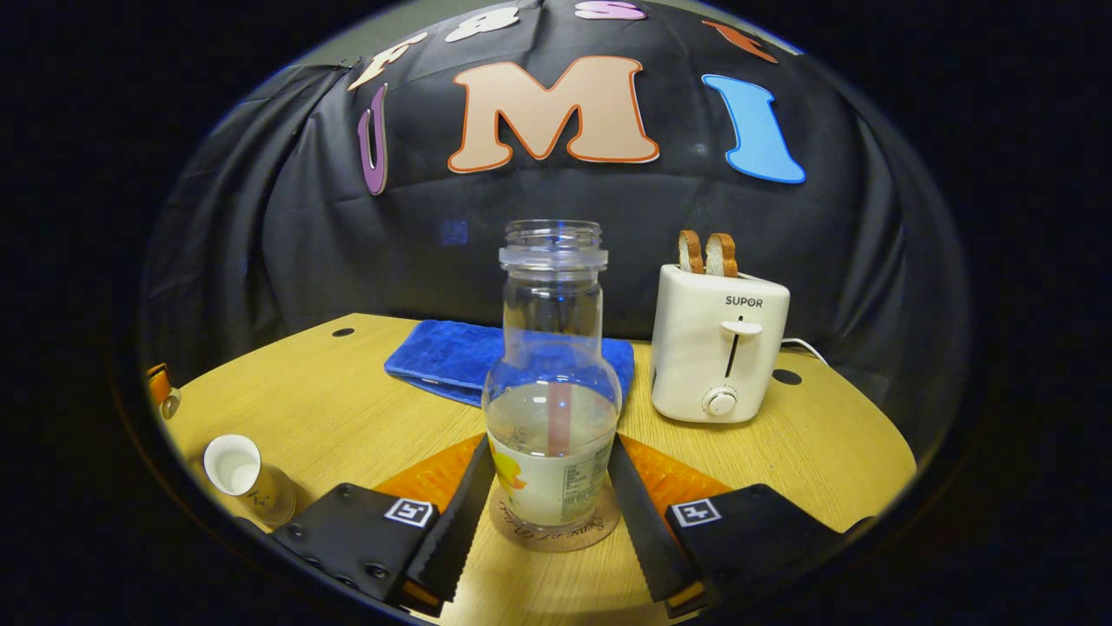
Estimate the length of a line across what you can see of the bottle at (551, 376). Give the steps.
True span ≈ 4.8 cm
Edges: (487, 376), (616, 376)
Span in the image = 616 - 487 = 129 px
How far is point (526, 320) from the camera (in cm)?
8.6
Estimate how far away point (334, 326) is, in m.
0.530
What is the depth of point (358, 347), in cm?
43.0
